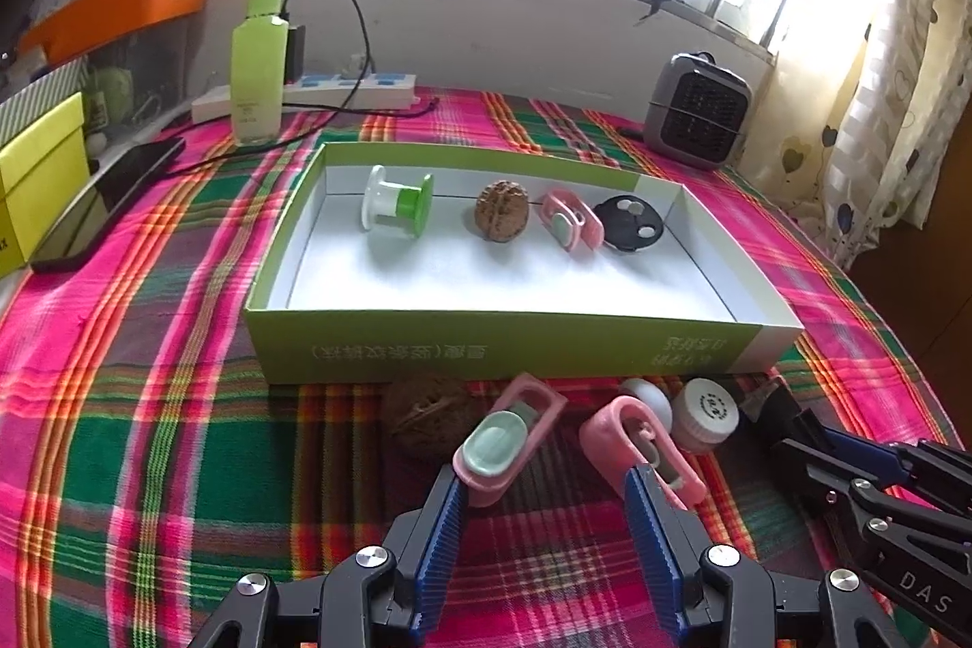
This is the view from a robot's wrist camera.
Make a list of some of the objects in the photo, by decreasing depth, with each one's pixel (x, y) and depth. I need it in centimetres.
1. gray portable heater: [698, 109], 39.1 cm
2. white power strip: [380, 91], 33.0 cm
3. black round object: [630, 223], 24.1 cm
4. pink clip: [569, 218], 22.9 cm
5. green and white spool: [411, 204], 18.9 cm
6. green and white box: [329, 299], 16.4 cm
7. white bottle cap: [704, 413], 15.4 cm
8. white bottle cap: [644, 391], 14.8 cm
9. pink clip: [535, 408], 13.8 cm
10. pink clip: [625, 434], 12.7 cm

